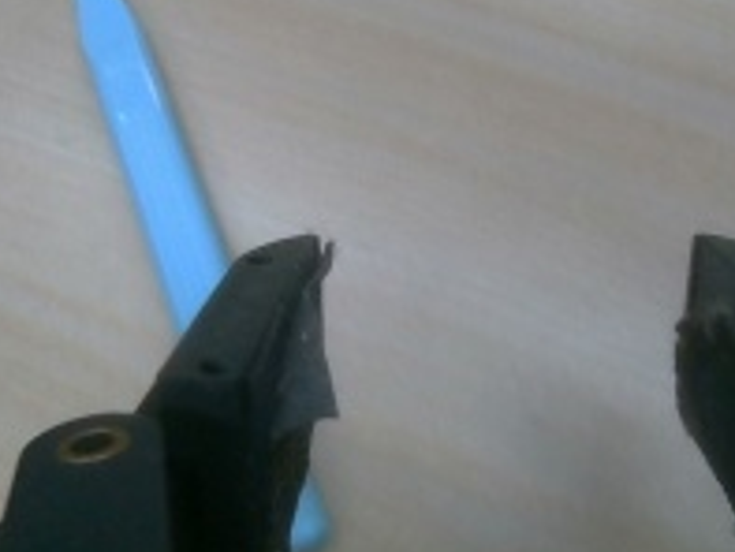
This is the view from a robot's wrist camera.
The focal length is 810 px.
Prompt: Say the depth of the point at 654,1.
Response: 16.5 centimetres

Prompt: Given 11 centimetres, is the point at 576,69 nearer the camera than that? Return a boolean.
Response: False

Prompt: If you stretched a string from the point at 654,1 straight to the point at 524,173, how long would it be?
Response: 4.9 centimetres

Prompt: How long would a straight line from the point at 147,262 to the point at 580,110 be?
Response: 9.0 centimetres

